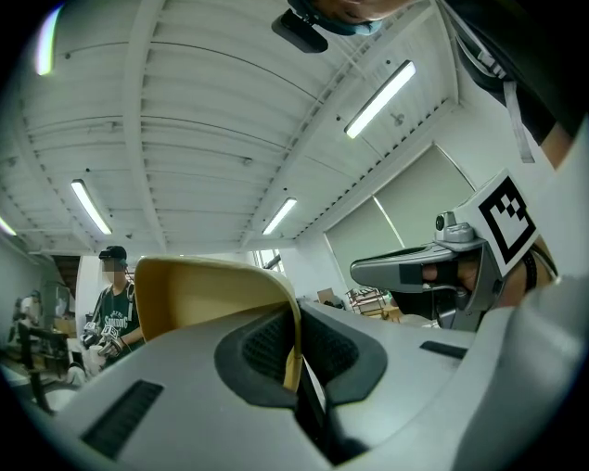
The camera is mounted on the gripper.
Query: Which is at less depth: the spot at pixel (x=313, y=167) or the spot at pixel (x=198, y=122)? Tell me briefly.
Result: The spot at pixel (x=198, y=122) is closer to the camera.
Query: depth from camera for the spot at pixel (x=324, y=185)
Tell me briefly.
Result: Around 2.92m.
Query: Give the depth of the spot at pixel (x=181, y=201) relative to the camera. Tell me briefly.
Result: Close to 1.98m.
